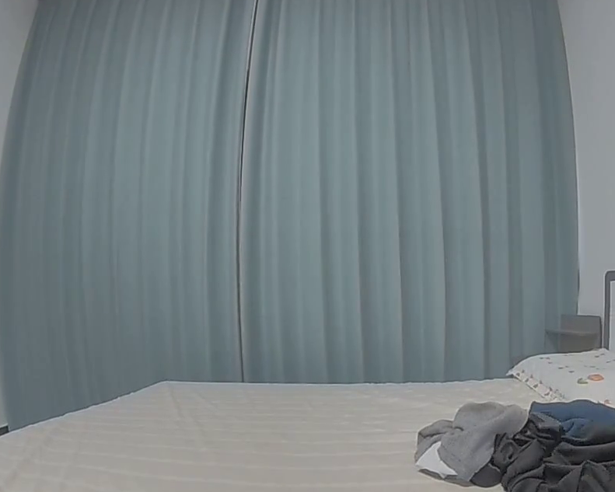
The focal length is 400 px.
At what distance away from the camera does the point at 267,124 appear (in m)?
2.080

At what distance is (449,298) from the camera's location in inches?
71.30

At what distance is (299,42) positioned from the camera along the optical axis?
83.68 inches

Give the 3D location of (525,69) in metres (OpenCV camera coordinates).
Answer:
(1.093, -0.994, 1.913)

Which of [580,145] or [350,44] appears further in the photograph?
[350,44]

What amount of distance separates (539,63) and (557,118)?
0.333 metres

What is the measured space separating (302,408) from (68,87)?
2375mm

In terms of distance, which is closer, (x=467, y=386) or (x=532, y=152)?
(x=467, y=386)

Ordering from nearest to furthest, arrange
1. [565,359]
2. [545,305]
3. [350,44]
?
[565,359] < [545,305] < [350,44]

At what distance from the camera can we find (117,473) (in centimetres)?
70.8

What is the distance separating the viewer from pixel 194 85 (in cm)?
218.9

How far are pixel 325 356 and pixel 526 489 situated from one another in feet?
4.640

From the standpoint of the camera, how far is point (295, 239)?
1.972m

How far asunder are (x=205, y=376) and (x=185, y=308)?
348mm

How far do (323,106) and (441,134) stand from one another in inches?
23.41

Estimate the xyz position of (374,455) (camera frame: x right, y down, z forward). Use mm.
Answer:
(125, 427, 746)

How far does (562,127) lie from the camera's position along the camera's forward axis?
6.037ft

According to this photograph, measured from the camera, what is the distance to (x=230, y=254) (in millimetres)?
2017

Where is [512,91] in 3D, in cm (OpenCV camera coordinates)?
(101.1, -85.0, 190.9)

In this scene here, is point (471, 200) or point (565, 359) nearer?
point (565, 359)

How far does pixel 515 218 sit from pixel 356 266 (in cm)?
81.9

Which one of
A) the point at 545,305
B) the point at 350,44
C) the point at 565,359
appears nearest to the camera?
the point at 565,359

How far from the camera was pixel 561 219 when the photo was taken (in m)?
1.781
